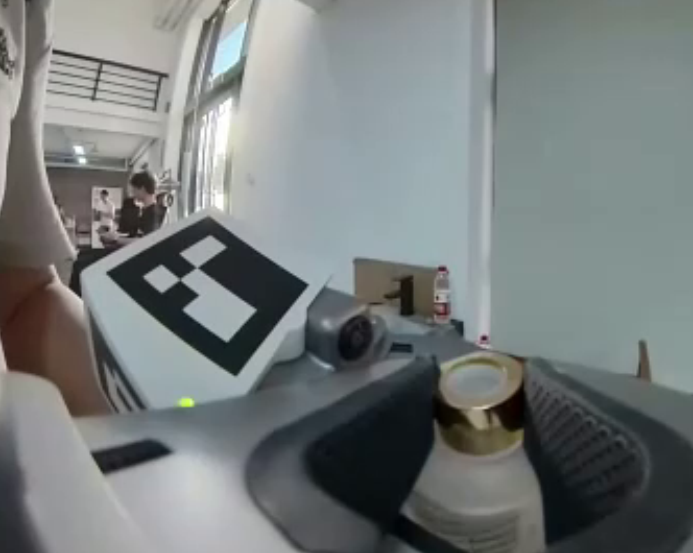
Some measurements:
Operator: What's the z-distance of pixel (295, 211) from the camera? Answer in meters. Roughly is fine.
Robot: Approximately 2.27 m
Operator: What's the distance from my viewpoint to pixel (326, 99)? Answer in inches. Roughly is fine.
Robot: Approximately 76 in
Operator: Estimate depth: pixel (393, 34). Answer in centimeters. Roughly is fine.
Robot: Approximately 145 cm
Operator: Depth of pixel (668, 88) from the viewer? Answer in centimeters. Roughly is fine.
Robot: Approximately 64 cm
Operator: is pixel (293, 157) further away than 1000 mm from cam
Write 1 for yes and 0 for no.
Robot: 1
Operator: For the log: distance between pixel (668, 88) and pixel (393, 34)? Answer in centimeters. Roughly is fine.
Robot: Approximately 146 cm
